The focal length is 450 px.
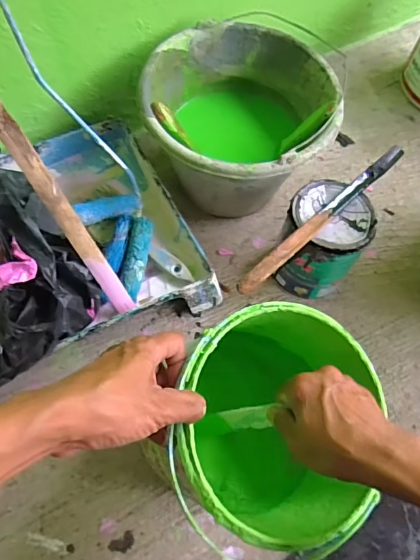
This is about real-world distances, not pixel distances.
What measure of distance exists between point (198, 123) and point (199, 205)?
0.140m

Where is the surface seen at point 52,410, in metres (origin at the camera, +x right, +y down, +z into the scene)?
(-0.084, 0.070, 0.239)

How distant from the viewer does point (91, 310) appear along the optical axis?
0.540 meters

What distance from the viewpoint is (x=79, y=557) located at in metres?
0.481

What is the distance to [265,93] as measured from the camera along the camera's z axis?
0.671m

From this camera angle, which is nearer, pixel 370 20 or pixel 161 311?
pixel 161 311

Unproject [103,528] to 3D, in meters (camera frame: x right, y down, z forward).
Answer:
(-0.117, 0.273, 0.492)

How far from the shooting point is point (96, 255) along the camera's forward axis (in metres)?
0.506

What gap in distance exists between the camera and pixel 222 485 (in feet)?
1.560

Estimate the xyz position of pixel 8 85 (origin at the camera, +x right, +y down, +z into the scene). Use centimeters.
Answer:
(-25.3, -24.4, 56.2)

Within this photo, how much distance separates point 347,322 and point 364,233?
149 mm

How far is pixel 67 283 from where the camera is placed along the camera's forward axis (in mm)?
518

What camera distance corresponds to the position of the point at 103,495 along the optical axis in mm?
505

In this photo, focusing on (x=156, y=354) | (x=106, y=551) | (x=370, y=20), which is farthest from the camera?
(x=370, y=20)

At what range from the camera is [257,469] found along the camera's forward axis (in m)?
0.473

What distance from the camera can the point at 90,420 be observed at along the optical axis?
253 millimetres

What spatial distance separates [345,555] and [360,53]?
33.54 inches

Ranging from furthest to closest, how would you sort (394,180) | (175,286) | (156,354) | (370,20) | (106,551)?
1. (370,20)
2. (394,180)
3. (175,286)
4. (106,551)
5. (156,354)

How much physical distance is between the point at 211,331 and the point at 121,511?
27.7cm

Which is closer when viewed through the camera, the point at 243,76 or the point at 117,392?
the point at 117,392

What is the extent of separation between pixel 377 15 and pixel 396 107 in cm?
19.8

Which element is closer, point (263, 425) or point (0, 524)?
point (263, 425)

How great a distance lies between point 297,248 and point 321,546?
0.287 meters
